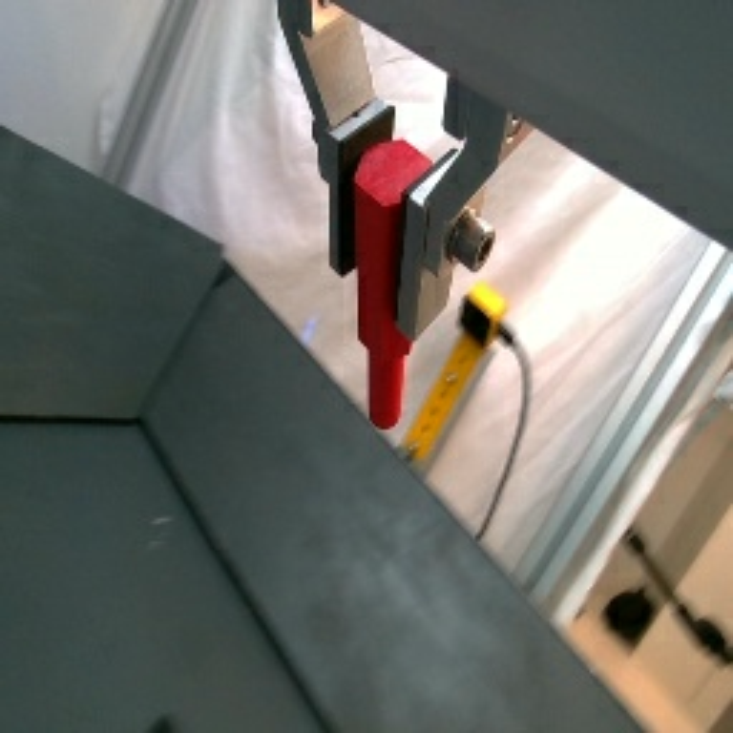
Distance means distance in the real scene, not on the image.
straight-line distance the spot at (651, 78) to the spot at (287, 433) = 492 mm.
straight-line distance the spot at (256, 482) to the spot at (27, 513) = 206 mm.
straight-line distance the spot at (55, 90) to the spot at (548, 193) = 890 mm.
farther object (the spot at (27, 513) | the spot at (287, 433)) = The spot at (287, 433).
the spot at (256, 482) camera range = 492 mm.
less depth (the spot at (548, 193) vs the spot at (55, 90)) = The spot at (548, 193).
